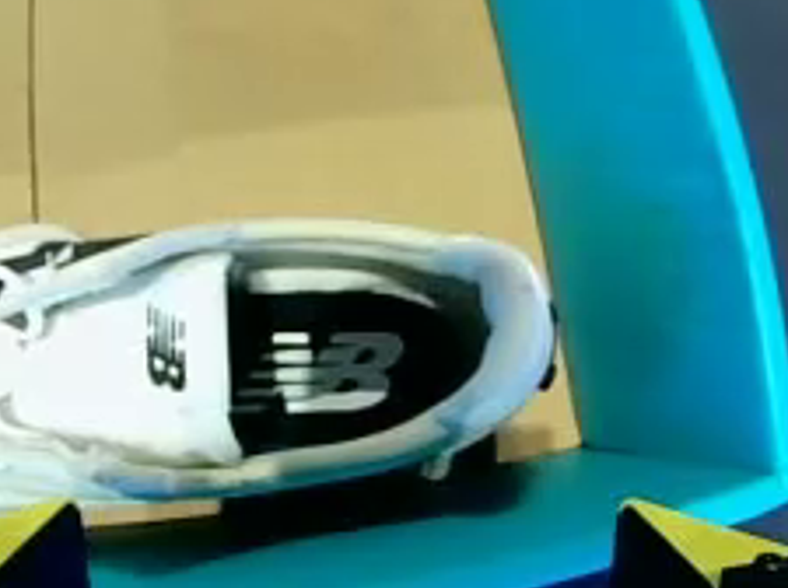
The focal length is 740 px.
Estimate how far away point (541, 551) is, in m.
0.152
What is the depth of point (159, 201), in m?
0.295
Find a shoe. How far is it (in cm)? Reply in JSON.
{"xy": [218, 362], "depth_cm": 17.6}
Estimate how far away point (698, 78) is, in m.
0.177
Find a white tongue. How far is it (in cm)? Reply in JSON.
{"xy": [127, 372], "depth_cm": 18.1}
